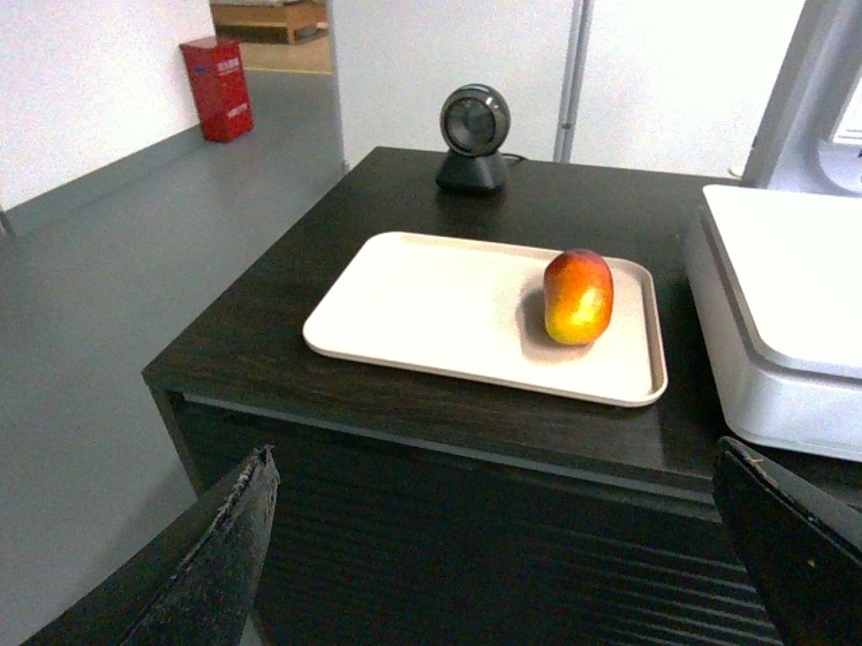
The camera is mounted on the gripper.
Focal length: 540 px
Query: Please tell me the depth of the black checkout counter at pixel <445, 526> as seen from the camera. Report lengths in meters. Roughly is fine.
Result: 0.44 meters
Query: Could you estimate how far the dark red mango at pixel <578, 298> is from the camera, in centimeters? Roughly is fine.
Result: 44 centimeters
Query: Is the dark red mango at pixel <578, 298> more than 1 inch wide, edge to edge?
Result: yes
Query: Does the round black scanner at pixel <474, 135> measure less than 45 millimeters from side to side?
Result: no
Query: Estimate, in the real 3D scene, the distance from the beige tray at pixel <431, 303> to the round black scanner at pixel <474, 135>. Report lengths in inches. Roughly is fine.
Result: 12 inches
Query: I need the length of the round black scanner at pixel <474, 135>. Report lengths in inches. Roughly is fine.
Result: 5 inches
